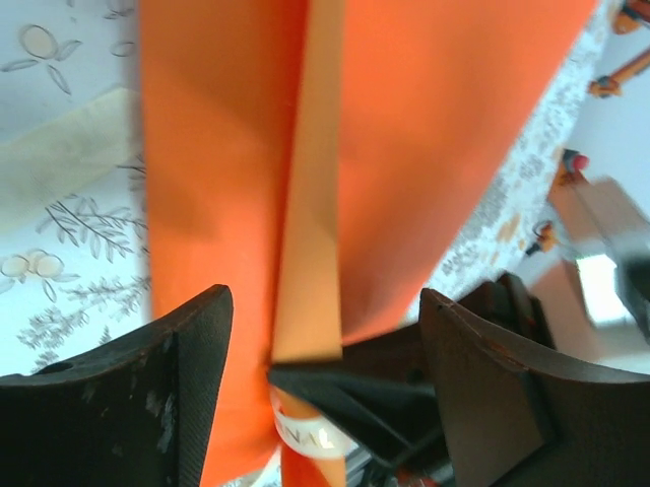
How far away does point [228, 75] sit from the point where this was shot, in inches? about 6.1 inches
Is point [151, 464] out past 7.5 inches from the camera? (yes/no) no
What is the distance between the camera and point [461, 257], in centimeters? about 46.0 centimeters
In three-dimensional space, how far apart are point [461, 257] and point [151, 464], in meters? about 0.427 meters
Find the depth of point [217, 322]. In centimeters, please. about 13.1 centimeters
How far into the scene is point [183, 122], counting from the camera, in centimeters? about 15.5 centimeters
